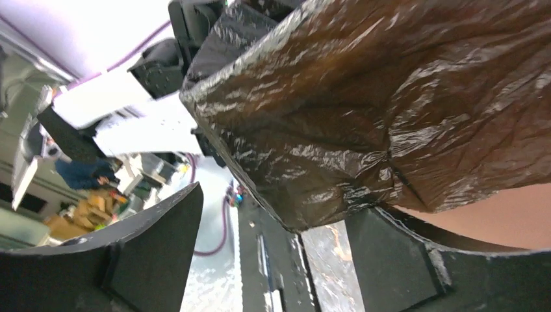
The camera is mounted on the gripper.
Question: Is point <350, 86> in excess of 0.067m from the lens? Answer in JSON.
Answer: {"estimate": true}

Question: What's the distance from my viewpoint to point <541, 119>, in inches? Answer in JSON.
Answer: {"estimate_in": 3.4}

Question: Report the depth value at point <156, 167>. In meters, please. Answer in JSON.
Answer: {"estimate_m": 0.950}

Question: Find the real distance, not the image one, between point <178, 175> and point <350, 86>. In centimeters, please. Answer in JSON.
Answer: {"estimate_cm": 90.7}

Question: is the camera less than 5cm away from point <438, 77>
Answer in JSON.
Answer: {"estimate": false}

